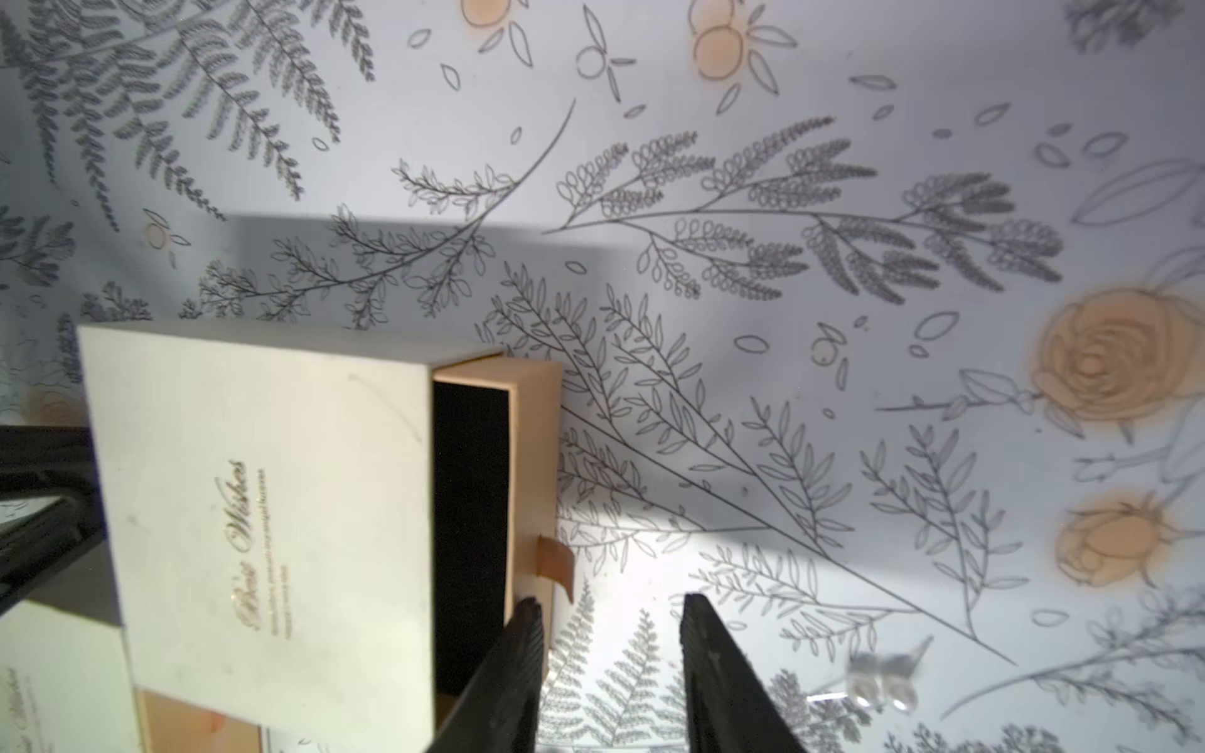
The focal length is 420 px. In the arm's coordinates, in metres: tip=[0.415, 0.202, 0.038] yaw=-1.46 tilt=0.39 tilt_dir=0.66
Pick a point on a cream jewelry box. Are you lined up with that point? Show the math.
Cream jewelry box: pixel (328, 472)
Going straight down, the gripper lands at: (629, 559)
Offset right in the picture ≈ -0.062 m
Offset up in the picture ≈ 0.031 m
Picture right, in the arm's axes = (cos(yaw), sin(yaw)) = (cos(-1.46), sin(-1.46)) = (0.111, -0.994)
Picture up, in the arm's axes = (-sin(yaw), cos(yaw)) = (0.994, 0.111)
Move = offset right · picture right + offset up · picture up = -0.062 · (0.111, -0.994) + 0.031 · (0.994, 0.111) = (0.024, 0.065) m
Target = tip + move = (0.415, 0.202) + (0.024, 0.065) = (0.439, 0.267) m
Distance to move = √(0.024² + 0.065²) = 0.069 m
Lined up (within 0.02 m)? 0.069 ≥ 0.02, so no
